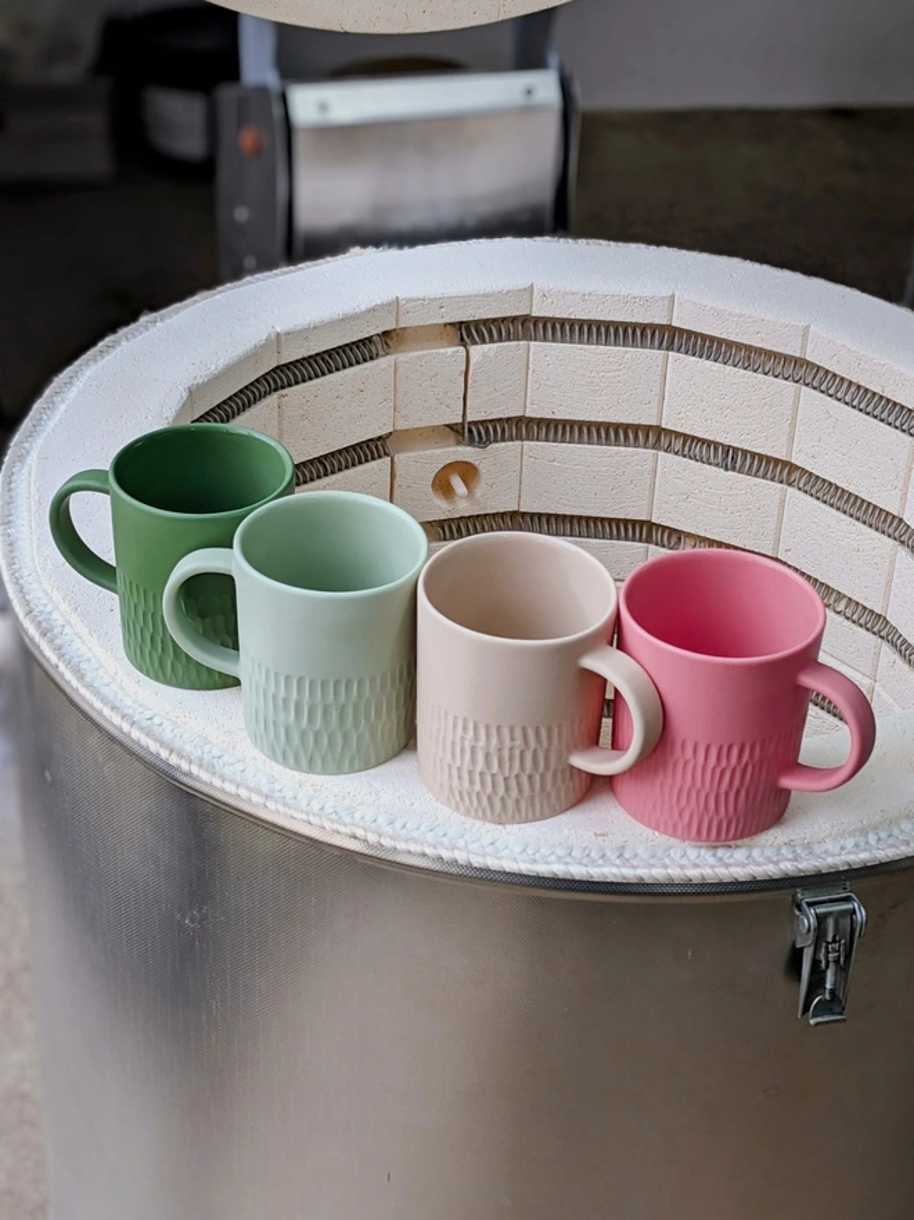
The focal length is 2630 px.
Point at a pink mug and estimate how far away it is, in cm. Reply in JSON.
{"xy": [729, 694], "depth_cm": 102.4}
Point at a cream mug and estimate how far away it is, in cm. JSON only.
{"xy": [522, 677], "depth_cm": 102.9}
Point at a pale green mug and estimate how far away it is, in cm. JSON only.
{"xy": [317, 628], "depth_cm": 104.2}
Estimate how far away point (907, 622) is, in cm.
142.3
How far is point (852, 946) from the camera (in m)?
1.07
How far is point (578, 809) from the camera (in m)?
1.09
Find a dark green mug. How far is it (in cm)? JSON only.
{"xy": [172, 526], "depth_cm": 108.6}
